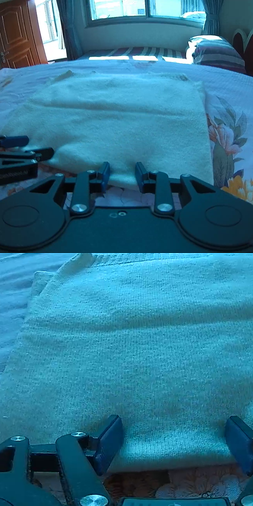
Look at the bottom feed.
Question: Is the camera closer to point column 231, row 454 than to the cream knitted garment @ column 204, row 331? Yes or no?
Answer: Yes.

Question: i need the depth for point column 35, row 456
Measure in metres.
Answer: About 0.099 metres.

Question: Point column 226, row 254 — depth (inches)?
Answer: I'd say 11.7 inches.

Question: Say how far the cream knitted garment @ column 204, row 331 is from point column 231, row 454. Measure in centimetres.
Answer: Somewhere around 10.3 centimetres.

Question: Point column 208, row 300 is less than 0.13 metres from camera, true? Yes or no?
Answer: No.

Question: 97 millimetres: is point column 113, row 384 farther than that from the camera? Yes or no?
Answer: Yes.

